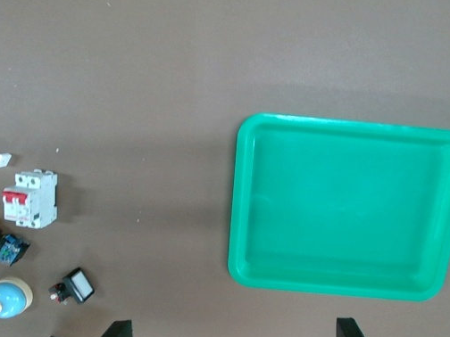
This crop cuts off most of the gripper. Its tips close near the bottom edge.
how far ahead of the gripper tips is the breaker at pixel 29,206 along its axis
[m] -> Still 0.314 m.
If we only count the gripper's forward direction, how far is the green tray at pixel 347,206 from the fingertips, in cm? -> Roughly 36.7 cm.
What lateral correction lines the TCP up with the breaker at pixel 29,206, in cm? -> Best guess: 29.9 cm left.
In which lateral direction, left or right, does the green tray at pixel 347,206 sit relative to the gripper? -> My answer: right.
